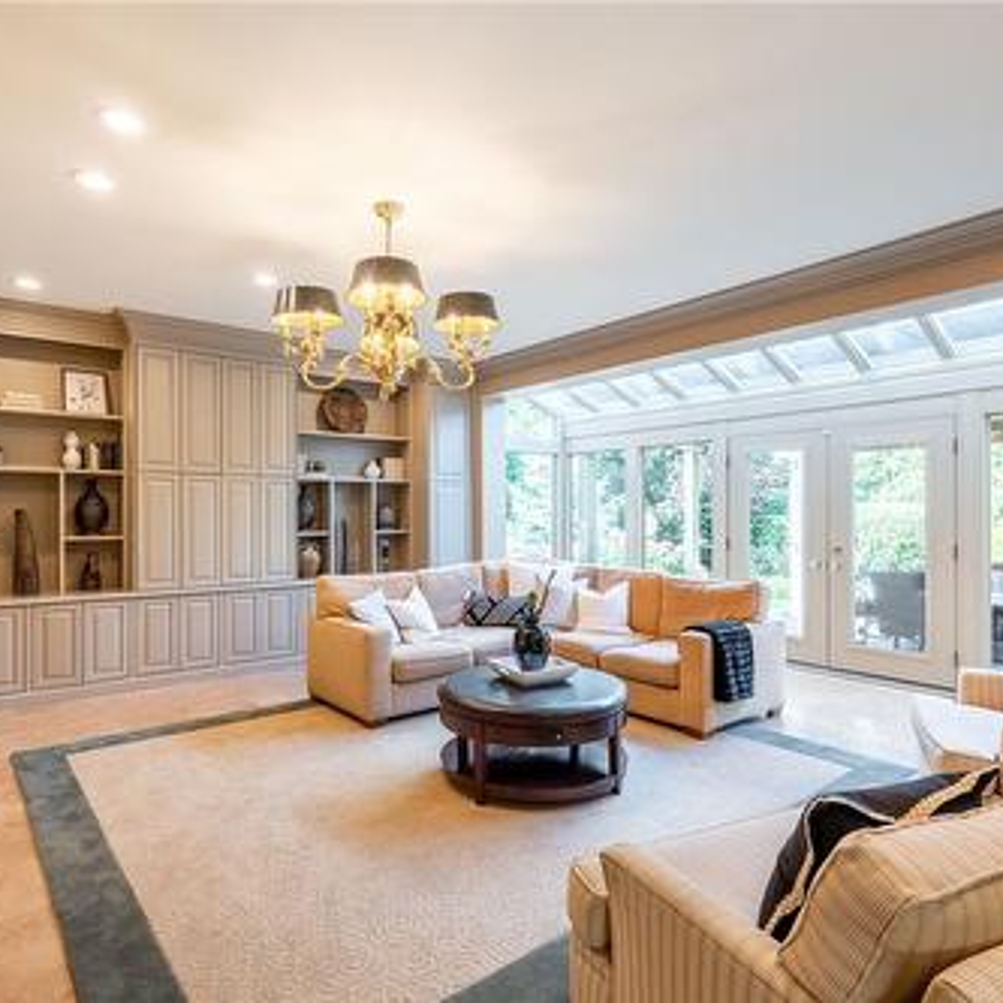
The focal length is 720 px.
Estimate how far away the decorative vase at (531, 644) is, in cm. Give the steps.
Edge pixels: (529, 617), (529, 672)
Actual span ~ 28.4 cm
Apparent span = 672 - 617 = 55 px
Depth = focal length * actual span / apparent span = 720 * 28.4 / 55 = 371.8 cm
